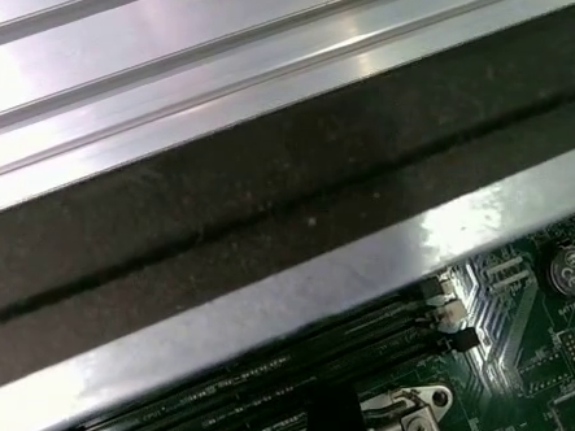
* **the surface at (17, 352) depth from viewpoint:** 4 centimeters.
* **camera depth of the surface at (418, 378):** 19 centimeters.
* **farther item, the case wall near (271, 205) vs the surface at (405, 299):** The surface at (405, 299).
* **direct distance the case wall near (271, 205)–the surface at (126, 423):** 16 centimeters.
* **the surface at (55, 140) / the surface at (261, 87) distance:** 9 centimeters.
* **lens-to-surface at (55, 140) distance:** 22 centimeters.
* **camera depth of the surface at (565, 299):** 19 centimeters.
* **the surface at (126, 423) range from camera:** 18 centimeters.
